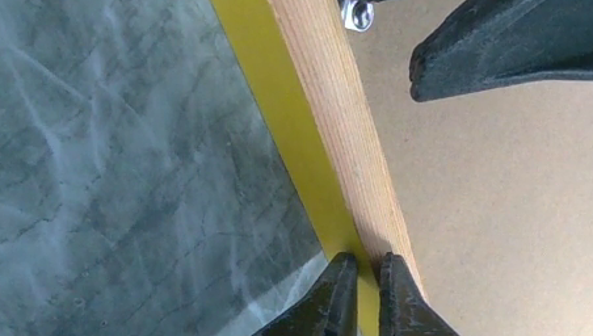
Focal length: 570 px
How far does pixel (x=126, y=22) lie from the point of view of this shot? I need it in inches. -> 4.3 in
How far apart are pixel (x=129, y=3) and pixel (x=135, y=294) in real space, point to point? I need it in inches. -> 2.3 in
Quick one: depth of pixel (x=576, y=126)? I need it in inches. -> 9.0 in
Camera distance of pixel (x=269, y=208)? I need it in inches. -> 5.5 in
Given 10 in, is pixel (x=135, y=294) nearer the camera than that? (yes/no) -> Yes
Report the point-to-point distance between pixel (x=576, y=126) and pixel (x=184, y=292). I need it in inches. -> 7.1 in
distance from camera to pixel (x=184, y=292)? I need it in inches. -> 5.2 in
